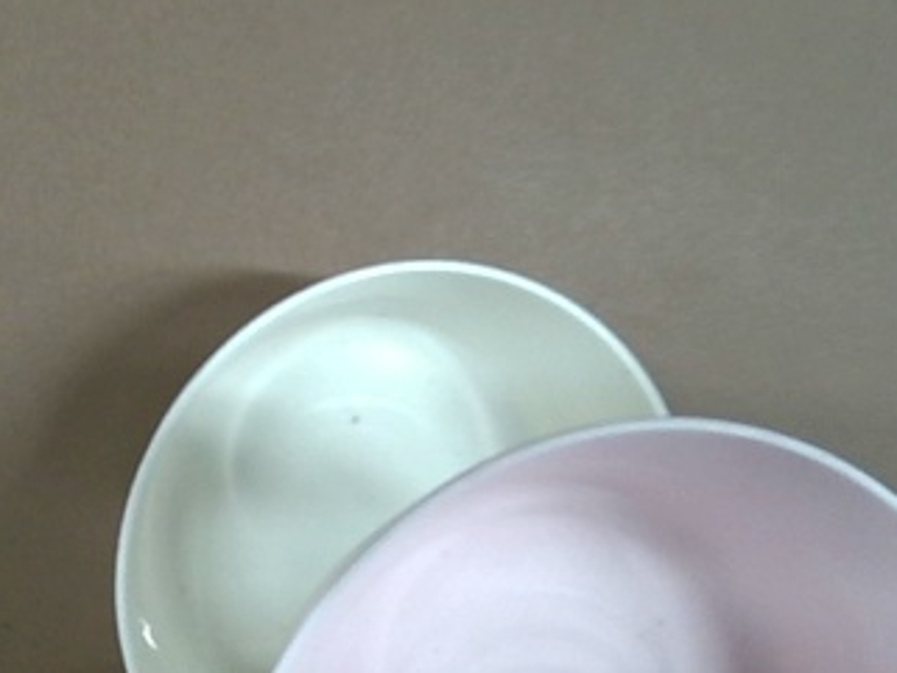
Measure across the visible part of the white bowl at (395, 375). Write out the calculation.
True size: about 11.1 cm
Opposite edges: (120, 630), (551, 293)
Apparent size = sqrt((551 - 120)^2 + (630 - 293)^2) = 547 px
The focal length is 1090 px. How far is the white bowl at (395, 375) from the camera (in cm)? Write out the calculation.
Distance from the camera = focal length * true size / apparent size = 1090 * 11.1 / 547 = 22.1 cm
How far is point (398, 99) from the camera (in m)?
0.233
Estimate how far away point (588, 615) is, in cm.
17.6
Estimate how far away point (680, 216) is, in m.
0.256
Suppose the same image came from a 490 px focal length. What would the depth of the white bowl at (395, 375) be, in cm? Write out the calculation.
Distance from the camera = focal length * true size / apparent size = 490 * 11.1 / 547 = 9.9 cm
